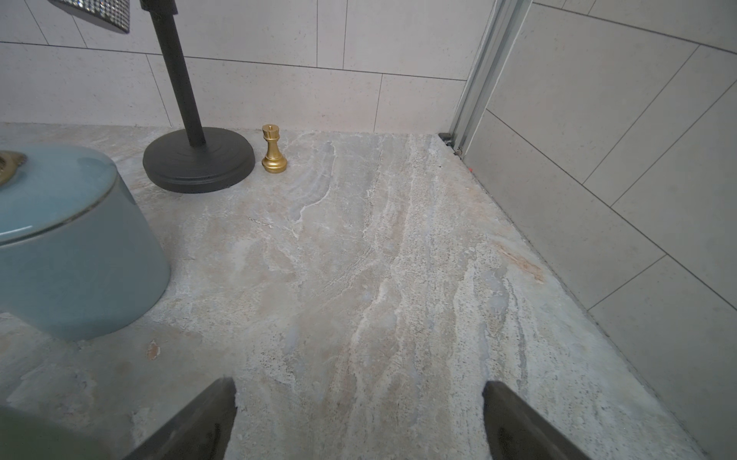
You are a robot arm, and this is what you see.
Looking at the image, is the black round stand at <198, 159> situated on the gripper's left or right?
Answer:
It's left for the black round stand at <198, 159>.
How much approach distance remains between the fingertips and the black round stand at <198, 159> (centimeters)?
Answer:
Looks like 23.0 cm.
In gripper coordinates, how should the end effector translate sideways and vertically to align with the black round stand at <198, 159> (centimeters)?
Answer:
Go 18.0 cm left and 3.6 cm up.
